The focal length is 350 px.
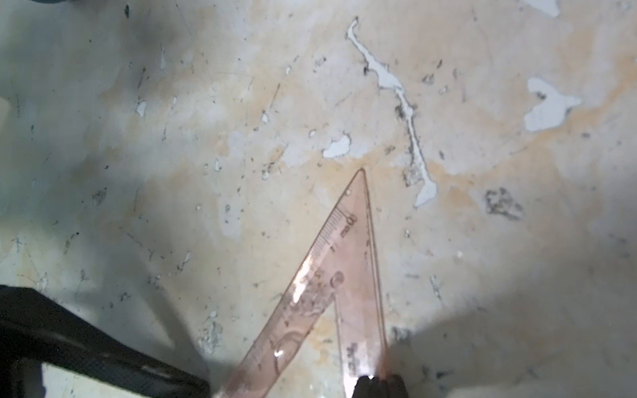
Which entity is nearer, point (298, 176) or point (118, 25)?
point (298, 176)

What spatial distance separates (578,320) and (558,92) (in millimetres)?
50

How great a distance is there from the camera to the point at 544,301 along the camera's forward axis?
0.074 metres

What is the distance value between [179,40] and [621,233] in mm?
167

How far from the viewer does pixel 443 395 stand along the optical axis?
88 millimetres

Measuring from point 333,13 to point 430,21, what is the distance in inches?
1.30

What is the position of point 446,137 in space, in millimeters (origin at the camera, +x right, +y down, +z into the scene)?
(35, -15, 88)

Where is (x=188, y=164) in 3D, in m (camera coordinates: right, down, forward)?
(-0.051, -0.013, 0.152)

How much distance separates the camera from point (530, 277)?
7.6 centimetres

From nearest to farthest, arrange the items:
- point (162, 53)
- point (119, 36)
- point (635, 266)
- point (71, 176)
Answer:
point (635, 266), point (162, 53), point (119, 36), point (71, 176)

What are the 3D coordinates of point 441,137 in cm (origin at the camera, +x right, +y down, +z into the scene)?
(3.4, -1.5, 8.8)

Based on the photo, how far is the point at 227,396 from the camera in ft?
0.454

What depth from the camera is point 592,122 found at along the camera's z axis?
6.8 cm

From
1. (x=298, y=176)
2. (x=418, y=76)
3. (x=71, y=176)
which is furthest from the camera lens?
(x=71, y=176)

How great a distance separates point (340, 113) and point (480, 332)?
2.79 inches

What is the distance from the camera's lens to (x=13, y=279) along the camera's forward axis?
260mm

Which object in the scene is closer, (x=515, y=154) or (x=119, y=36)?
(x=515, y=154)

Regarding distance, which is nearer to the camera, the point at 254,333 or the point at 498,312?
the point at 498,312

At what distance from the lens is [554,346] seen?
0.238 feet

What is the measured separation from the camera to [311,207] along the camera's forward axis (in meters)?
0.115

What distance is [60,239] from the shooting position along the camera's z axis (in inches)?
8.67

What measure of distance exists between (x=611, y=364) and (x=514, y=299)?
0.075 feet

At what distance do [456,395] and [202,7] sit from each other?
15.7cm
